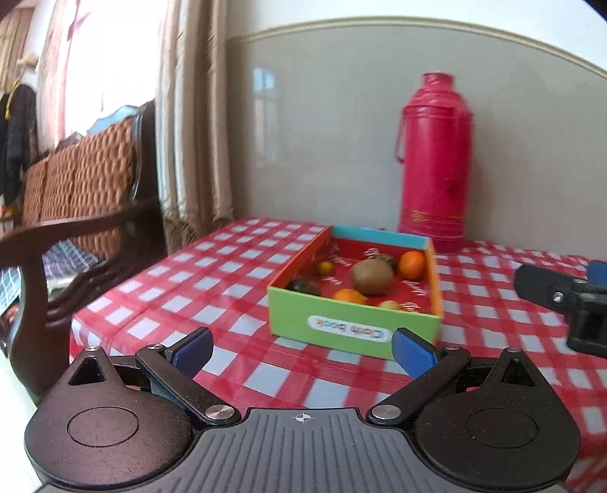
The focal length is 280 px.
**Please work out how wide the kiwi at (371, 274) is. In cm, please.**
About 5.6 cm

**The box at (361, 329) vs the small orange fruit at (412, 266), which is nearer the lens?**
The box

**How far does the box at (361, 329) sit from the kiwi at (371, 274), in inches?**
About 4.6 in

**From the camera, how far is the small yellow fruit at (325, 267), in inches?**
About 16.2 in

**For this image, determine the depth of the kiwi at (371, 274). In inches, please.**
About 13.8 in

